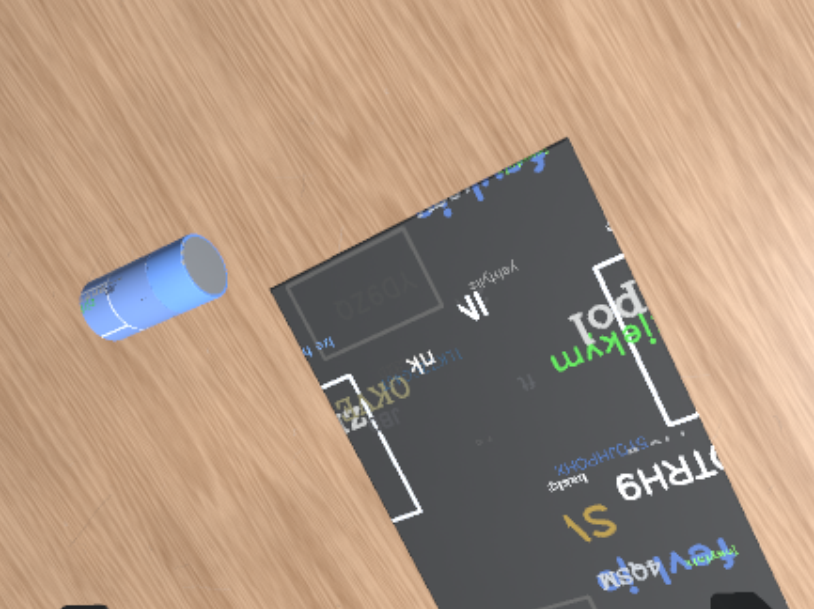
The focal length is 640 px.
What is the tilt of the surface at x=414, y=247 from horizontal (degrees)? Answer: 0°
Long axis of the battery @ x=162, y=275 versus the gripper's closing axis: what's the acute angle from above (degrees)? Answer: 23°
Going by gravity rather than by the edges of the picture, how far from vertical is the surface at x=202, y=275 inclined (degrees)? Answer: 1°
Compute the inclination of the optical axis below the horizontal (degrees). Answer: 70°
